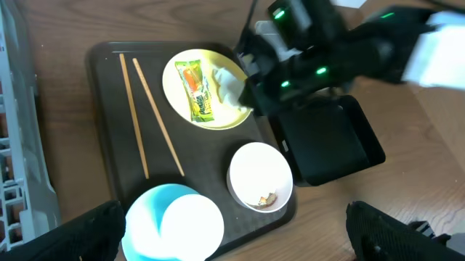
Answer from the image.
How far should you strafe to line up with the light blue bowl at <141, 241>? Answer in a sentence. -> Laterally, the light blue bowl lies away from the gripper tips by 128 mm left.
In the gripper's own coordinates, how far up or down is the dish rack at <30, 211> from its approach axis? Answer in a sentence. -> The TCP, moving up or down in the gripper's own frame to center on the dish rack at <30, 211>, needs to go 91 mm down.
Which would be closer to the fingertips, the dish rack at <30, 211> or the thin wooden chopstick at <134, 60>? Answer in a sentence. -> The fingertips lie closer to one of the dish rack and the thin wooden chopstick at <134, 60>: the dish rack.
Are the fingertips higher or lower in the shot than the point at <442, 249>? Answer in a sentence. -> In the shot, the fingertips appear higher than the point at <442, 249>.
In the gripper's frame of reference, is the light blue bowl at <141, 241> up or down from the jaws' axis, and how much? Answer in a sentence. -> The TCP, moving up or down in the end effector's frame to center on the light blue bowl at <141, 241>, needs to go 209 mm down.
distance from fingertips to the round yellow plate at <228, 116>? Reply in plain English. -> Distance from the fingertips to the round yellow plate: 380 mm.
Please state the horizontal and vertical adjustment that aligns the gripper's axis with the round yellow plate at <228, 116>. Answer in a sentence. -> In the gripper frame, pointing the fingers straight at the round yellow plate at <228, 116> calls for a shift of 12 mm left and 108 mm down.
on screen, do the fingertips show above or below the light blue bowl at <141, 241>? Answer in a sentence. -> In the photo, the fingertips are above the light blue bowl at <141, 241>.
